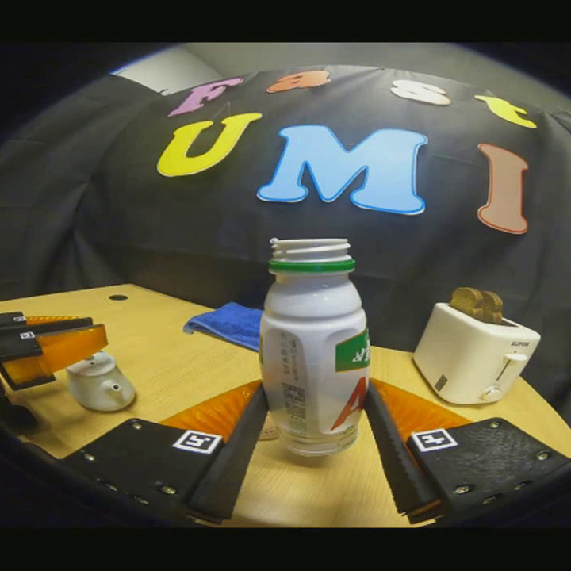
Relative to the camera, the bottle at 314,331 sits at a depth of 10.5 centimetres.
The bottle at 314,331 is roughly 5.1 centimetres across.
